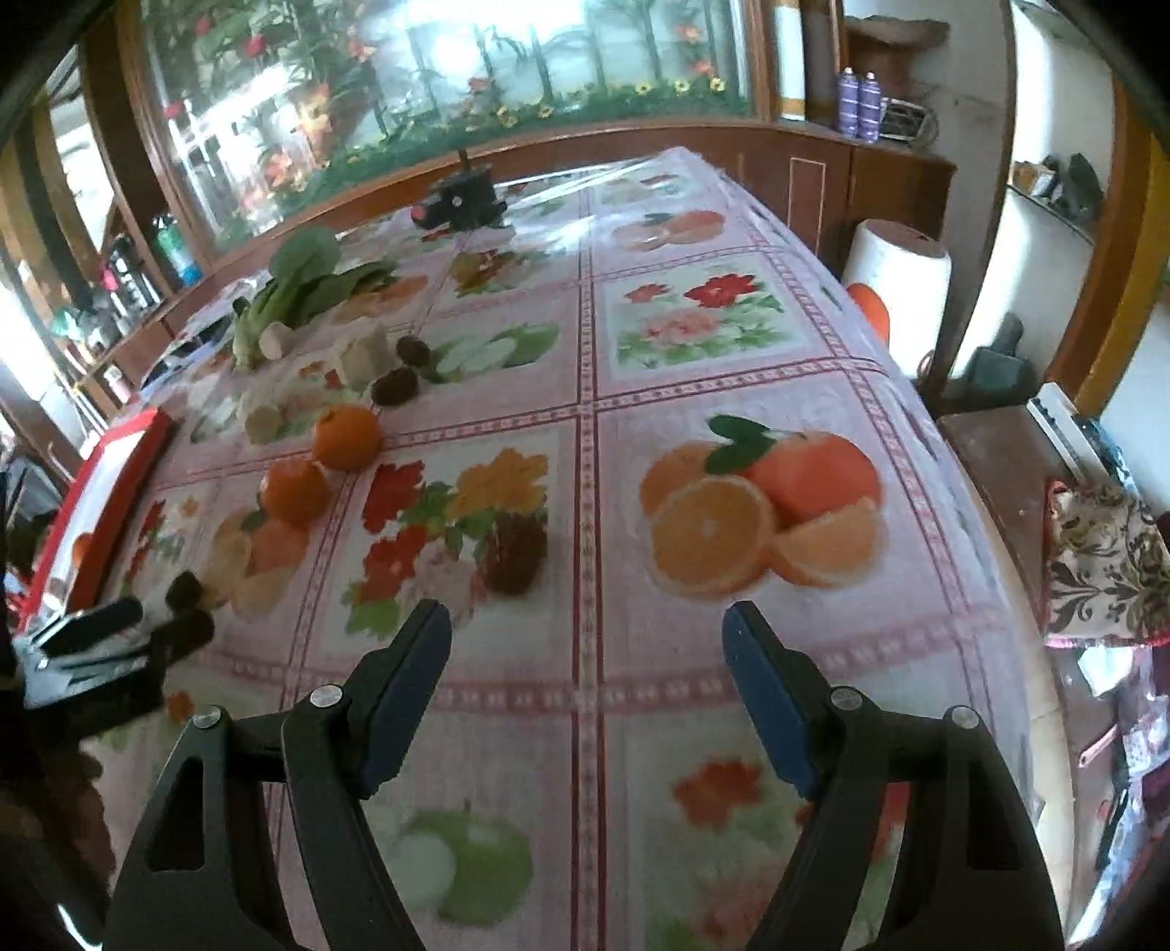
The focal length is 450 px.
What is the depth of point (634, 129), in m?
0.880
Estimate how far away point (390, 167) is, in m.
0.943
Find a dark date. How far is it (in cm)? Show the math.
Location: (516, 553)
Edges: (498, 594), (528, 515)
Span in the image = √((528 - 498)² + (594 - 515)²) = 85 px
Actual span ≈ 3.2 cm
Distance = focal length · actual span / span in the image = 450 · 3.2 / 85 = 16.9 cm
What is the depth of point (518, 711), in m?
0.127
